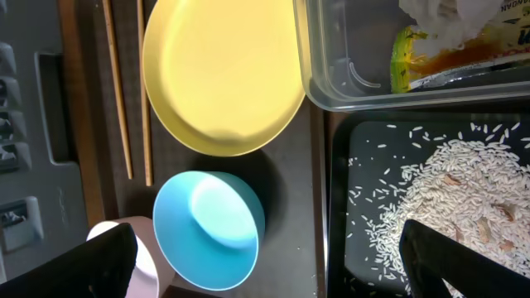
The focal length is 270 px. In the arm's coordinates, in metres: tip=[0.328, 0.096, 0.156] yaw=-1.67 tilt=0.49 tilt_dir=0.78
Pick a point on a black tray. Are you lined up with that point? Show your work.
Black tray: pixel (363, 127)
Where the gripper would land: (331, 166)
Offset right in the image ≈ 0.026 m
Offset up in the image ≈ 0.036 m
Image right, in the arm's axes = (cos(yaw), sin(yaw)) = (cos(-1.67), sin(-1.67)) = (-0.099, -0.995)
Image up, in the arm's axes = (-sin(yaw), cos(yaw)) = (0.995, -0.099)
Move = offset right · image right + offset up · image up = 0.026 · (-0.099, -0.995) + 0.036 · (0.995, -0.099) = (0.033, -0.029) m
Goal = tip + move = (0.328, 0.096) + (0.033, -0.029) = (0.361, 0.067) m
Length of the move = √(0.033² + (-0.029)²) = 0.044 m
Lined up (within 0.02 m)? 0.044 ≥ 0.02, so no
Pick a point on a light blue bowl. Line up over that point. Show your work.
Light blue bowl: pixel (209, 218)
Where the gripper would land: (331, 166)
Offset right in the image ≈ -0.136 m
Offset up in the image ≈ -0.072 m
Image right, in the arm's axes = (cos(yaw), sin(yaw)) = (cos(-1.67), sin(-1.67)) = (-0.099, -0.995)
Image up, in the arm's axes = (-sin(yaw), cos(yaw)) = (0.995, -0.099)
Move = offset right · image right + offset up · image up = -0.136 · (-0.099, -0.995) + (-0.072) · (0.995, -0.099) = (-0.058, 0.142) m
Goal = tip + move = (0.328, 0.096) + (-0.058, 0.142) = (0.270, 0.238) m
Length of the move = √((-0.058)² + 0.142²) = 0.153 m
Lined up before moving (within 0.02 m)? 0.153 ≥ 0.02, so no
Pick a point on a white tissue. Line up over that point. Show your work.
White tissue: pixel (451, 20)
Where the gripper would land: (331, 166)
Offset right in the image ≈ 0.074 m
Offset up in the image ≈ 0.104 m
Image right, in the arm's axes = (cos(yaw), sin(yaw)) = (cos(-1.67), sin(-1.67)) = (-0.099, -0.995)
Image up, in the arm's axes = (-sin(yaw), cos(yaw)) = (0.995, -0.099)
Move = offset right · image right + offset up · image up = 0.074 · (-0.099, -0.995) + 0.104 · (0.995, -0.099) = (0.096, -0.084) m
Goal = tip + move = (0.328, 0.096) + (0.096, -0.084) = (0.424, 0.012) m
Length of the move = √(0.096² + (-0.084)²) = 0.128 m
Lined up before moving (within 0.02 m)? 0.128 ≥ 0.02, so no
